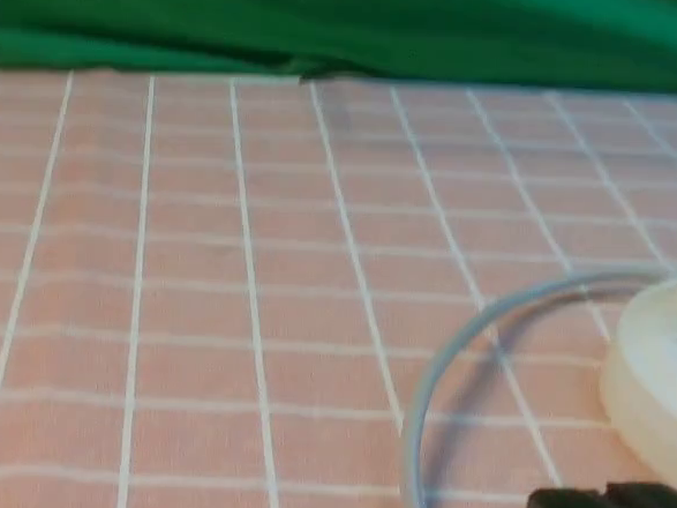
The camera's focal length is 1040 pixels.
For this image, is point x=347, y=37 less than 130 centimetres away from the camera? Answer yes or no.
yes
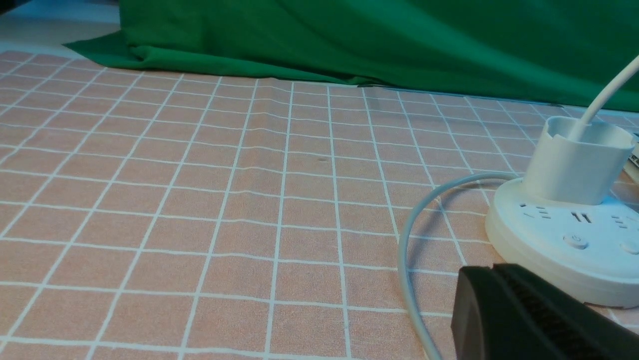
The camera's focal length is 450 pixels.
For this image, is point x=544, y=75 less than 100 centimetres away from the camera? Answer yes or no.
yes
